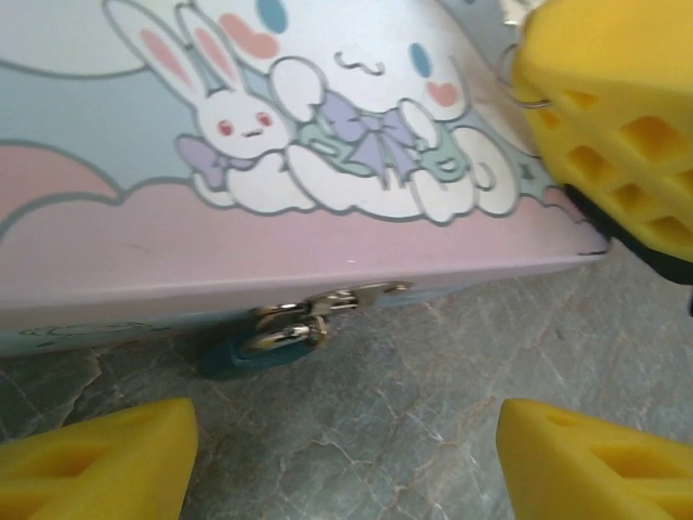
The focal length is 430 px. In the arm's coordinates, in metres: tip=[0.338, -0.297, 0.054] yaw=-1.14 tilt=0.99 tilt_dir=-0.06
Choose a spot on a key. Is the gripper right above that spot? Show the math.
Key: pixel (234, 360)
Spot straight below the gripper: (267, 421)
Error right in the image ≈ -0.021 m
Error up in the image ≈ 0.013 m
Image right, in the arm's axes = (cos(yaw), sin(yaw)) = (cos(-1.14), sin(-1.14)) = (0.418, -0.909)
Image up, in the arm's axes = (-sin(yaw), cos(yaw)) = (0.909, 0.418)
Move = error right * image right + error up * image up = -0.021 * (0.418, -0.909) + 0.013 * (0.909, 0.418) = (0.003, 0.025) m
Target = tip + move = (0.338, -0.297) + (0.003, 0.025) = (0.341, -0.272) m
Distance to move = sqrt(0.003^2 + 0.025^2) = 0.025 m
Lined up (within 0.02 m)? 0.025 >= 0.02, so no
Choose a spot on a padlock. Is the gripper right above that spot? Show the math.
Padlock: pixel (284, 334)
Spot straight below the gripper: (267, 421)
Error right in the image ≈ -0.017 m, after correcting for the viewing angle (in raw pixels, the point is right of the landing spot)
Error up in the image ≈ 0.016 m
Image right, in the arm's axes = (cos(yaw), sin(yaw)) = (cos(-1.14), sin(-1.14)) = (0.418, -0.909)
Image up, in the arm's axes = (-sin(yaw), cos(yaw)) = (0.909, 0.418)
Move = error right * image right + error up * image up = -0.017 * (0.418, -0.909) + 0.016 * (0.909, 0.418) = (0.007, 0.022) m
Target = tip + move = (0.338, -0.297) + (0.007, 0.022) = (0.345, -0.275) m
Distance to move = sqrt(0.007^2 + 0.022^2) = 0.023 m
Lined up (within 0.02 m)? 0.023 >= 0.02, so no
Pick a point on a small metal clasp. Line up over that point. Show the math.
Small metal clasp: pixel (363, 293)
Spot straight below the gripper: (267, 421)
Error right in the image ≈ -0.011 m, after correcting for the viewing angle (in raw pixels, the point is right of the landing spot)
Error up in the image ≈ 0.021 m
Image right, in the arm's axes = (cos(yaw), sin(yaw)) = (cos(-1.14), sin(-1.14)) = (0.418, -0.909)
Image up, in the arm's axes = (-sin(yaw), cos(yaw)) = (0.909, 0.418)
Move = error right * image right + error up * image up = -0.011 * (0.418, -0.909) + 0.021 * (0.909, 0.418) = (0.014, 0.019) m
Target = tip + move = (0.338, -0.297) + (0.014, 0.019) = (0.352, -0.278) m
Distance to move = sqrt(0.014^2 + 0.019^2) = 0.024 m
Lined up to begin with (within 0.02 m)? 0.024 >= 0.02, so no
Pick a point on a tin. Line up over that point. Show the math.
Tin: pixel (162, 248)
Spot straight below the gripper: (267, 421)
Error right in the image ≈ -0.048 m
Error up in the image ≈ 0.018 m
Image right, in the arm's axes = (cos(yaw), sin(yaw)) = (cos(-1.14), sin(-1.14)) = (0.418, -0.909)
Image up, in the arm's axes = (-sin(yaw), cos(yaw)) = (0.909, 0.418)
Move = error right * image right + error up * image up = -0.048 * (0.418, -0.909) + 0.018 * (0.909, 0.418) = (-0.004, 0.051) m
Target = tip + move = (0.338, -0.297) + (-0.004, 0.051) = (0.334, -0.246) m
Distance to move = sqrt((-0.004)^2 + 0.051^2) = 0.051 m
Lined up to begin with (within 0.02 m)? 0.051 >= 0.02, so no
